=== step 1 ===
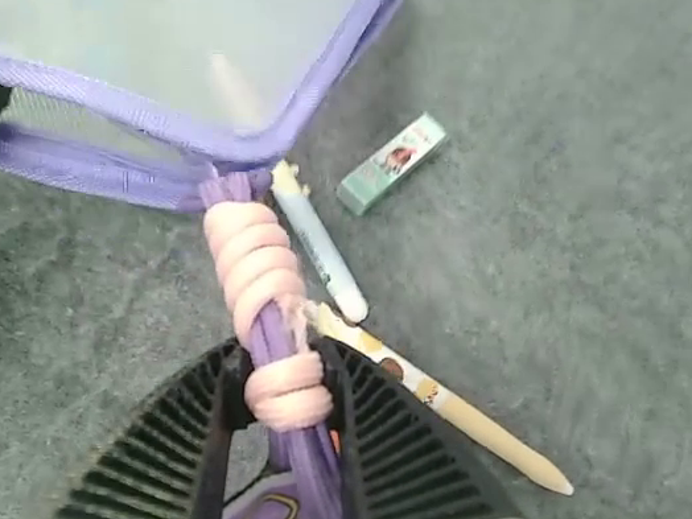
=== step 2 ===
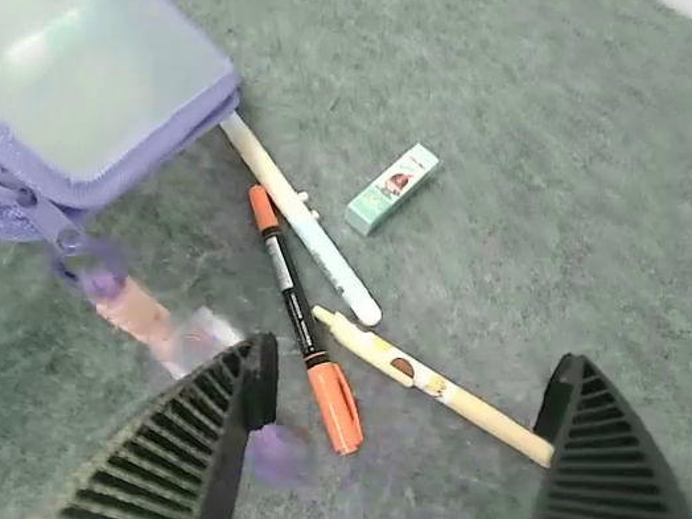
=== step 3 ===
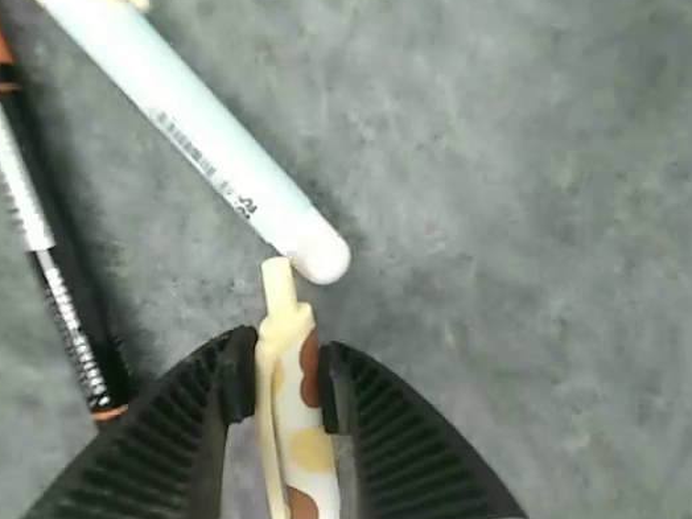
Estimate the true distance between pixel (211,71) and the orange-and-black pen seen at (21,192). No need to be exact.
5 cm

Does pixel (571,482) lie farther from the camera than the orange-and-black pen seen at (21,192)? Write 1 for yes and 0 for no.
1

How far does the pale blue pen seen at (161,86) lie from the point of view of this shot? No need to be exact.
Estimated at 11 cm.

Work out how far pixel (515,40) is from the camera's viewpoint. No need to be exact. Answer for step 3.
Estimated at 13 cm.

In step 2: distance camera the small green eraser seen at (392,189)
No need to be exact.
I'd estimate 32 cm.

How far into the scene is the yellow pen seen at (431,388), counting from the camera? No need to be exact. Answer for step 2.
28 cm or so.

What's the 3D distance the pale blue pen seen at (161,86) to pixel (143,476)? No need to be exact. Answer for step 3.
My estimate is 7 cm.

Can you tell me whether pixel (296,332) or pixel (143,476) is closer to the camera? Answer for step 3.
Pixel (143,476) is closest.

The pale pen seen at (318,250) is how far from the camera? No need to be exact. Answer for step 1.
About 27 cm.

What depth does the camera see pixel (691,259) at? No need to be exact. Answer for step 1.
It's roughly 32 cm from the lens.

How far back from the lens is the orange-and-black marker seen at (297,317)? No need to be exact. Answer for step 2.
It's roughly 29 cm from the lens.

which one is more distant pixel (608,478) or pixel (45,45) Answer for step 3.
pixel (608,478)

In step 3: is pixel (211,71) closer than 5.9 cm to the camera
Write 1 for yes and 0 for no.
0

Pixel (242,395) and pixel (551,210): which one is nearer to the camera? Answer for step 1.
Pixel (242,395) is nearer.

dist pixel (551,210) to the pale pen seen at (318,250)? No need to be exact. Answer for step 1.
About 13 cm.

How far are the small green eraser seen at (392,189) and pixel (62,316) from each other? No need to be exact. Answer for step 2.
Straight line: 18 cm.

